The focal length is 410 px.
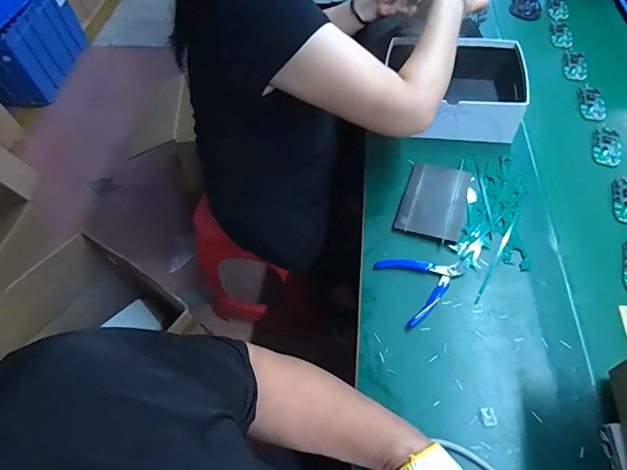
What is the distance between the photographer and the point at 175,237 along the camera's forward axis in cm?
147.7

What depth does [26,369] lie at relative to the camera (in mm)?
246

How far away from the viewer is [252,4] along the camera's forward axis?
0.634 metres

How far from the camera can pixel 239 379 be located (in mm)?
384

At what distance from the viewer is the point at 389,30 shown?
2.988 feet

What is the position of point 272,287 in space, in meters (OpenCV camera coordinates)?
(-0.117, 0.154, 1.189)

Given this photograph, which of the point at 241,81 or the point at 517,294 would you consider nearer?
the point at 517,294

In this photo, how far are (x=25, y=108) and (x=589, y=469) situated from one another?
237.5cm

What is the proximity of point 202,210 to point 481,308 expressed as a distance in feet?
2.208

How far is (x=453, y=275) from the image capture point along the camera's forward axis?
59.3 cm

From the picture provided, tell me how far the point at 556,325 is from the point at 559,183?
263 mm

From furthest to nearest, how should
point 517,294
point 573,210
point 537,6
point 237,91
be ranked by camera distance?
point 537,6, point 237,91, point 573,210, point 517,294

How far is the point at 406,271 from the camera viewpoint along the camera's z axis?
0.607 meters

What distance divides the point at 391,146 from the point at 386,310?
12.12 inches

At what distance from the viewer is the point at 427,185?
680 mm

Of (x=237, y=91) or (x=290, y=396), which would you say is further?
(x=237, y=91)

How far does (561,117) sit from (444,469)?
2.246 feet

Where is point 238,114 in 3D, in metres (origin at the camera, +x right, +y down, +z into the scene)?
(-0.138, -0.224, 0.759)

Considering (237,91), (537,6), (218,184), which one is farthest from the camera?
(537,6)

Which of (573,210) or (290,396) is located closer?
(290,396)

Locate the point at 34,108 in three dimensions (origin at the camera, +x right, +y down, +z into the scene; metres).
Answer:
(-1.302, -0.593, 1.937)

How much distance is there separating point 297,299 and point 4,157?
1.033 metres

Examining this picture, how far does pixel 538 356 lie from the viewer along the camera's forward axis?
523mm
